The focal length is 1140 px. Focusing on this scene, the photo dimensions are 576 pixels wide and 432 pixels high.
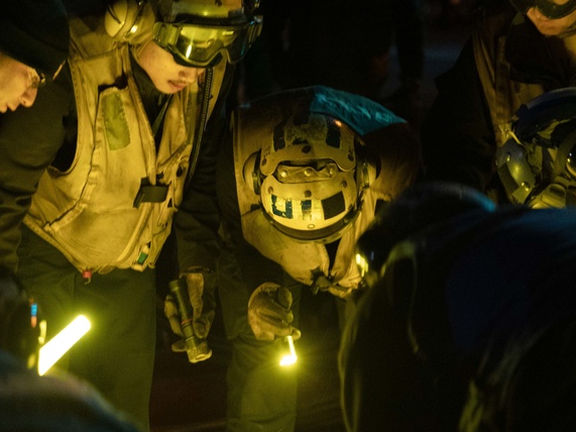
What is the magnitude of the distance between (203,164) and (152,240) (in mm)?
354

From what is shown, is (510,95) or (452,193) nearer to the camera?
(452,193)

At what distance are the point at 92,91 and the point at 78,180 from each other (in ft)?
1.07

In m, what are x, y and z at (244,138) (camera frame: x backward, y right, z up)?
(-4.06, -0.15, 0.27)

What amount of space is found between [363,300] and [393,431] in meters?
0.30

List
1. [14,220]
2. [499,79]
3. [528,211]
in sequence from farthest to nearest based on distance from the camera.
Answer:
[499,79]
[14,220]
[528,211]

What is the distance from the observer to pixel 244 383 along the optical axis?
4105 mm

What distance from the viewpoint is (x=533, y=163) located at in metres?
3.57

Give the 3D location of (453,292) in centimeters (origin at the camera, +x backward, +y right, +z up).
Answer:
(-222, 32, -15)

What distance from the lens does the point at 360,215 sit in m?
3.98

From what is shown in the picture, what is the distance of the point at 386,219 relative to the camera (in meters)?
2.58

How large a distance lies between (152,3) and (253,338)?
1228 millimetres

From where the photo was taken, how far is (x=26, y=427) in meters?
1.86

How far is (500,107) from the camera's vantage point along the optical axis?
178 inches

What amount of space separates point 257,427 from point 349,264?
2.19ft

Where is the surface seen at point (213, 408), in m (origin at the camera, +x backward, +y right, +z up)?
(-5.03, -0.33, -0.85)

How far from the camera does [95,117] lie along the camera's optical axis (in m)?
3.97

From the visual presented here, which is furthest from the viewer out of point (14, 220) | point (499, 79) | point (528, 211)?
point (499, 79)

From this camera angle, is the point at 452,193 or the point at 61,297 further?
the point at 61,297

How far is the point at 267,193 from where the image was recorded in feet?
12.4

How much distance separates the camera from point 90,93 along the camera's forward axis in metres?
3.94

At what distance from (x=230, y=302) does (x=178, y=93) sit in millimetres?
784

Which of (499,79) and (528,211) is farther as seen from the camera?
(499,79)
